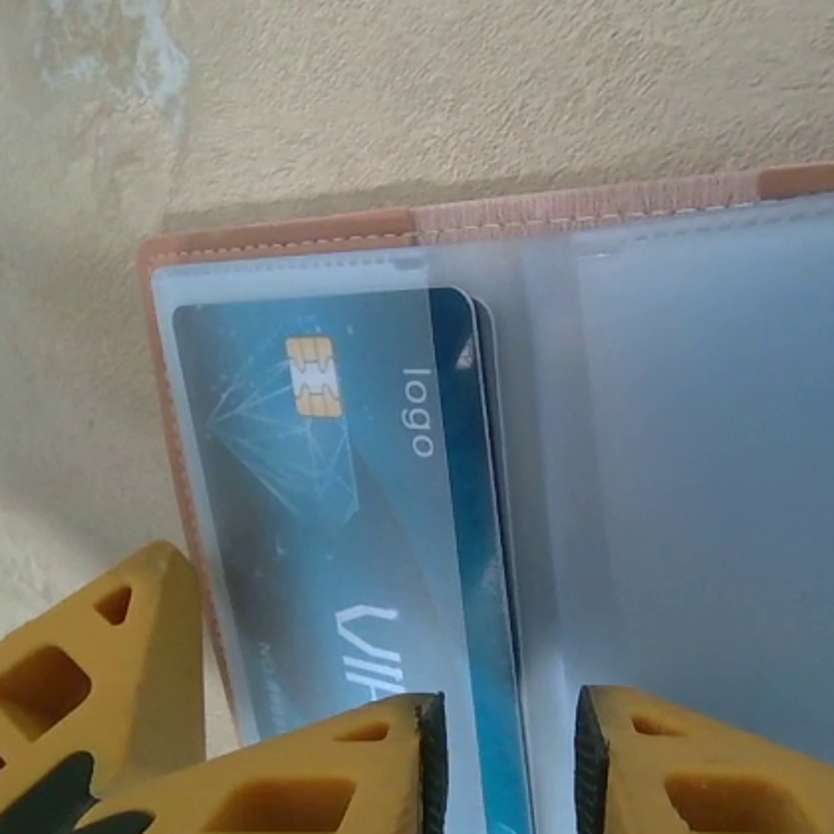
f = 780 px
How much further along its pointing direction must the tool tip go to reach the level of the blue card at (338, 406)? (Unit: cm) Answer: 2.7 centimetres
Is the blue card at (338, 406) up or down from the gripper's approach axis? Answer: up
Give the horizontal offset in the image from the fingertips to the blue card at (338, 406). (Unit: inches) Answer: 0.9 inches left
